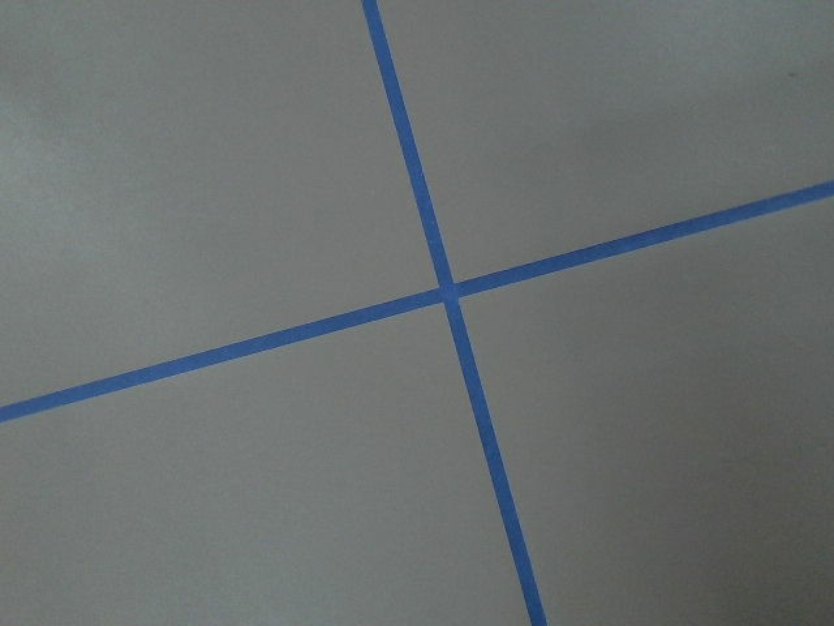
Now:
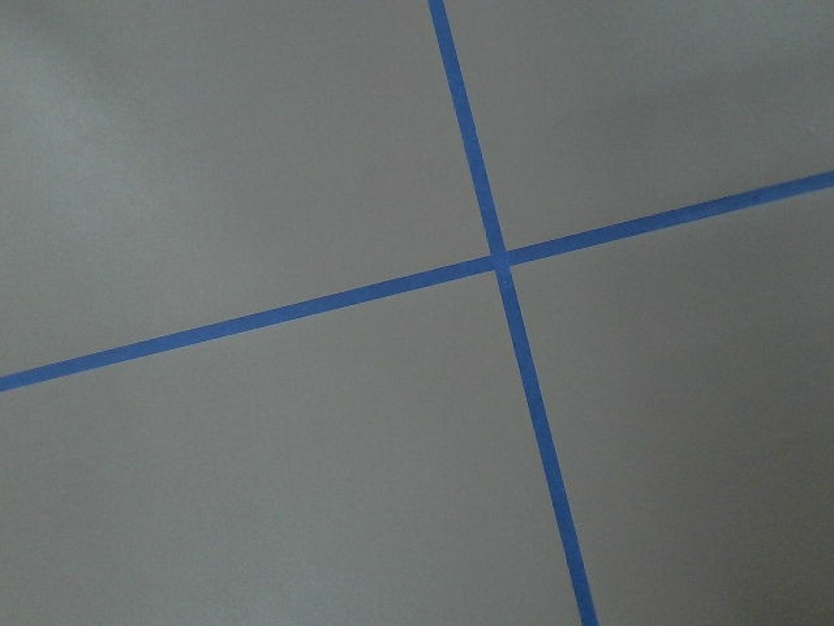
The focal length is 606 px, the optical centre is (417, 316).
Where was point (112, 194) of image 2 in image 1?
[61, 235]
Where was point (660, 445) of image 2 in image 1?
[607, 468]
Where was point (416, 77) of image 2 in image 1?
[362, 116]
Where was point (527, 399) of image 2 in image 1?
[478, 428]
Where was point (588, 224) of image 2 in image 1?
[532, 256]
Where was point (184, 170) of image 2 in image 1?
[133, 209]
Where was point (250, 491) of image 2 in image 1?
[205, 529]
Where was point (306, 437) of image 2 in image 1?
[261, 473]
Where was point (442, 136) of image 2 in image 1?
[389, 173]
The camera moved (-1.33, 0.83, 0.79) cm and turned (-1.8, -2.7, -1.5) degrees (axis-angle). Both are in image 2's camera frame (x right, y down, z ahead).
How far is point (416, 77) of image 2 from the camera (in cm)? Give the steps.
Match in image 1: (362, 116)
Lens distortion: small
Corrected for the turn = (362, 116) rotated by (1.8, 2.7, 1.5) degrees = (396, 94)
Shift in x = 396 - 416 = -20 px
Pixels from centre = 396 - 417 = -21 px
Depth = (focal length × move right - pixels from centre × move ahead) / shift = (606 × (-1.33) - (-21) × 0.79) / (-20) = (-805.98 - (-16.59)) / (-20) = -789.39 / (-20) = 39.5 cm
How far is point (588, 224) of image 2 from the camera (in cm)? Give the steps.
Match in image 1: (532, 256)
Lens distortion: small
Corrected for the turn = (532, 256) rotated by (1.8, 2.7, 1.5) degrees = (564, 239)
Shift in x = 564 - 588 = -24 px
Pixels from centre = 564 - 417 = 147 px
Depth = (focal length × move right - pixels from centre × move ahead) / shift = (606 × (-1.33) - 147 × 0.79) / (-24) = (-805.98 - 116.13) / (-24) = -922.11 / (-24) = 38.4 cm
